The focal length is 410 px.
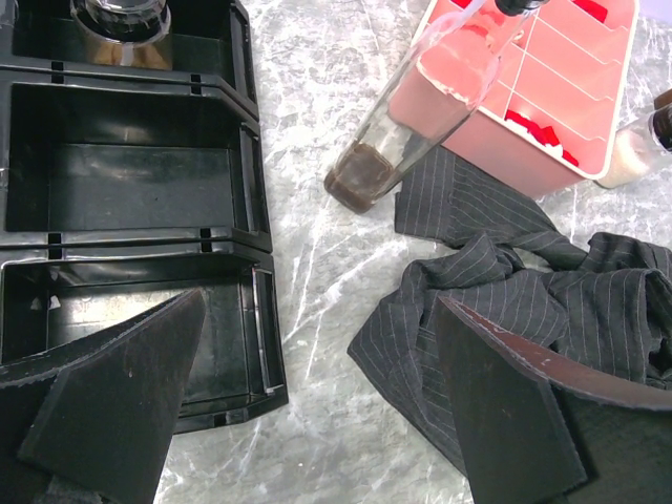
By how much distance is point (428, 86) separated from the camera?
240 mm

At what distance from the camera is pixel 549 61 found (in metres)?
0.495

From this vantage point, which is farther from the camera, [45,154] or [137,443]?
[45,154]

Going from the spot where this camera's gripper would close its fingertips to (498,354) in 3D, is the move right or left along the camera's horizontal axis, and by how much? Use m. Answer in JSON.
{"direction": "right", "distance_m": 0.042}

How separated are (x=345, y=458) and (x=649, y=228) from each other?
1.605 feet

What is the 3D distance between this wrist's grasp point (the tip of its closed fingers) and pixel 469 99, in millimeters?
166

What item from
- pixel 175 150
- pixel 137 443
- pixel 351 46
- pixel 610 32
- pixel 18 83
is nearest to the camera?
pixel 137 443

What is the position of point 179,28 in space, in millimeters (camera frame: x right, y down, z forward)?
(-150, -218, 393)

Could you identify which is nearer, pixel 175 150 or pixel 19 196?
pixel 19 196

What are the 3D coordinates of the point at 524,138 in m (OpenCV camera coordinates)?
(0.181, -0.111, 0.390)

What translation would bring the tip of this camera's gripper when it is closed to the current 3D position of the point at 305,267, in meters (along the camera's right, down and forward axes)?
(-0.021, -0.006, 0.230)

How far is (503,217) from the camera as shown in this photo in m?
0.455

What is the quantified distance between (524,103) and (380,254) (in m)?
0.222

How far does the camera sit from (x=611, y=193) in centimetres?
52.7

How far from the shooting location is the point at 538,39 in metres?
0.479

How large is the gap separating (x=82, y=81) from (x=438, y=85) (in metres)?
0.237

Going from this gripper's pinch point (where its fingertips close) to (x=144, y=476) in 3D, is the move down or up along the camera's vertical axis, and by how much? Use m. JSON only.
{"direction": "down", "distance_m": 0.040}

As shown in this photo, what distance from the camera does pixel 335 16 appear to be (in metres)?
0.463

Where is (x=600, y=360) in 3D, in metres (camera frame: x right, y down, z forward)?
(0.249, 0.099, 0.381)

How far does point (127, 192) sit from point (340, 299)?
8.16 inches

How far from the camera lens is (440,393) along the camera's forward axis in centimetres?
35.5

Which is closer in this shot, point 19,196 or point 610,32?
point 19,196

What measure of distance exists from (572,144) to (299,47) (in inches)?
12.43

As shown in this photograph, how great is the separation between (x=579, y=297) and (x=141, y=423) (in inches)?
15.24

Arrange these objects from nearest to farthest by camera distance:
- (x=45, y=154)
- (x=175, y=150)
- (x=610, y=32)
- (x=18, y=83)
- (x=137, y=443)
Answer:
(x=137, y=443) < (x=18, y=83) < (x=45, y=154) < (x=175, y=150) < (x=610, y=32)

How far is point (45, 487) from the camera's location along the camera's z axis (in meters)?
0.073

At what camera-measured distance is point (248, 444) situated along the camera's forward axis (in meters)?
0.330
